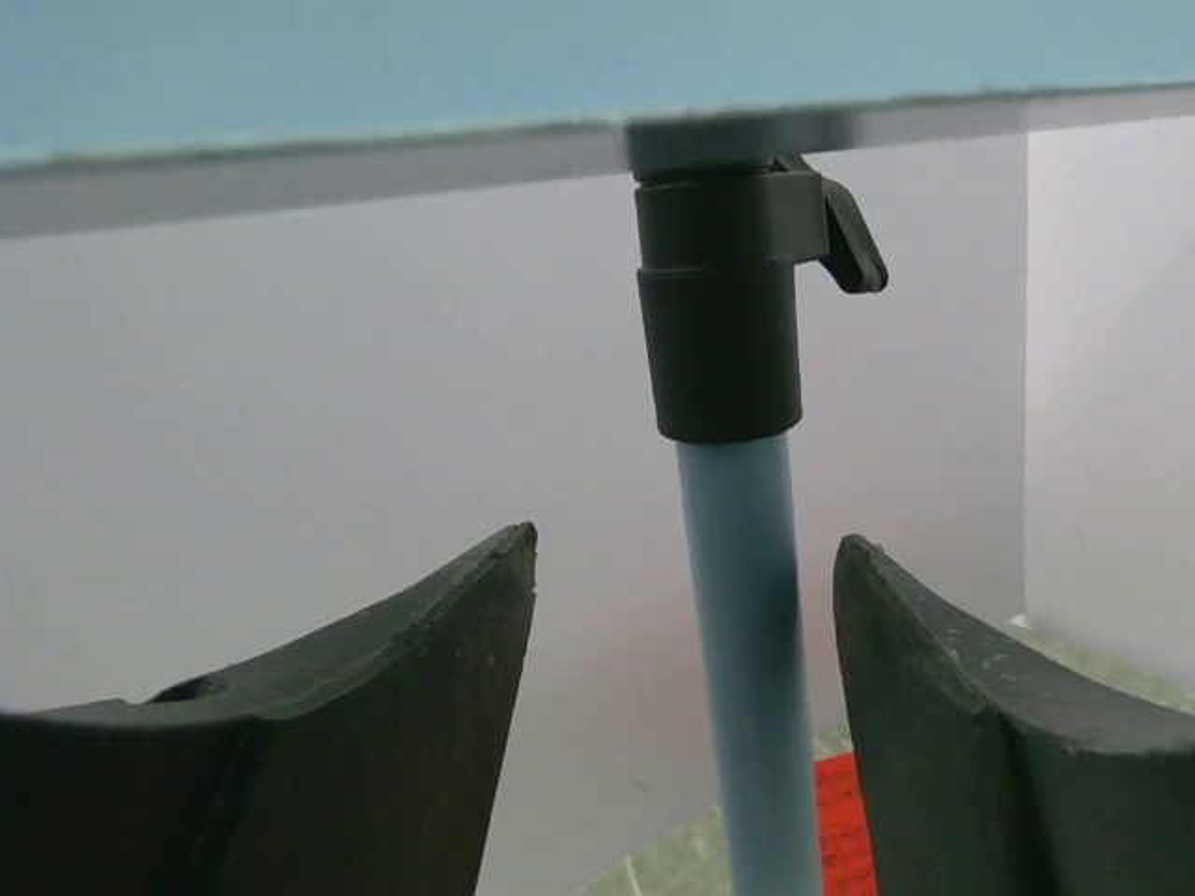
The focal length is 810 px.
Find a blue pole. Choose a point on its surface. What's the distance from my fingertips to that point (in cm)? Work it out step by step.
Where the fingertips would meet: at (681, 548), depth ≈ 14.9 cm
Blue pole: at (731, 475), depth ≈ 13.1 cm
Ahead = object depth − fingertip depth = 13.1 − 14.9 = -1.8 cm
Right of the fingertips ≈ 0.9 cm
Down from the fingertips ≈ -1.4 cm
Distance = √(ahead² + right² + down²) = √((-1.8)² + 0.9² + (-1.4)²) = 2.5 cm
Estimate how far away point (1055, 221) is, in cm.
74.8
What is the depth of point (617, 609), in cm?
55.0
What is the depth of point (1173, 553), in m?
0.733
